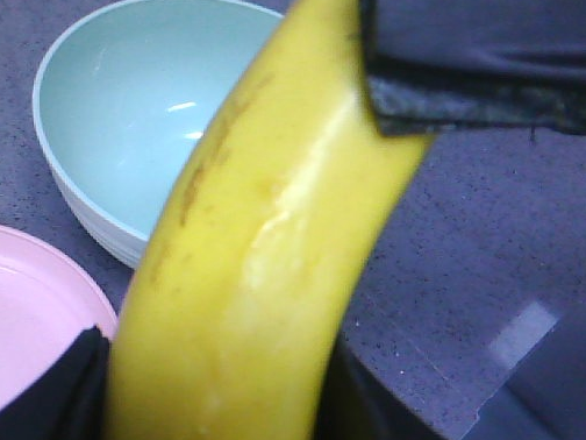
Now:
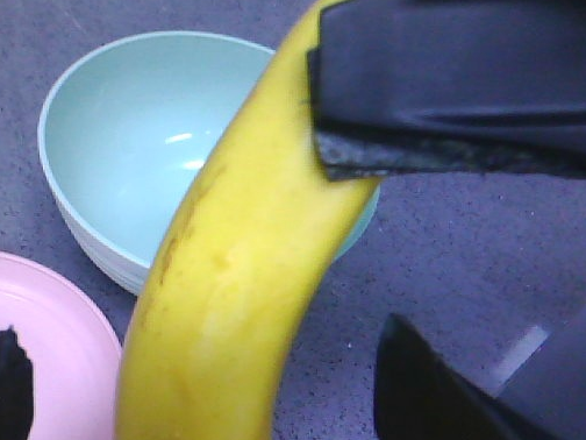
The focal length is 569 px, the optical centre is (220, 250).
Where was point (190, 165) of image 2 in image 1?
[192, 135]
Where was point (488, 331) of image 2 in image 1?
[501, 310]
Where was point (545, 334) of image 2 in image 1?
[559, 314]
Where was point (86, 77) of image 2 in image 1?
[83, 38]
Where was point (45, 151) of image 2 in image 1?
[40, 116]
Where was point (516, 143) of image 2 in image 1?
moved
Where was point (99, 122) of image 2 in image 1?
[97, 88]
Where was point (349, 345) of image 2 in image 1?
[357, 323]
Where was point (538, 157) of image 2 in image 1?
moved
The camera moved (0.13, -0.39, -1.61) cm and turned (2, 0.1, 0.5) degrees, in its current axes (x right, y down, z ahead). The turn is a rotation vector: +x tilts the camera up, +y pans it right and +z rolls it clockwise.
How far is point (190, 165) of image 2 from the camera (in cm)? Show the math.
In image 1: (192, 135)
Lens distortion: small
Without the rotation = (192, 135) rotated by (-2, -0.1, -0.5) degrees = (190, 156)
Disparity in y = 156 − 165 = -9 px, too small to triangulate
Estimated depth ≈ 42.5 cm
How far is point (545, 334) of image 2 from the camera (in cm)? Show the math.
In image 1: (559, 314)
Lens distortion: small
Without the rotation = (559, 314) rotated by (-2, -0.1, -0.5) degrees = (560, 331)
Disparity in x = 560 − 545 = 15 px
Pixels from centre = 560 − 220 = 340 px
Depth = (focal length × move right − pixels from centre × move ahead) ÷ disparity = (569 × 0.13 − 340 × (-1.61)) ÷ 15 = (73.97 − (-547.4)) ÷ 15 = 621.37 ÷ 15 = 41.4 cm
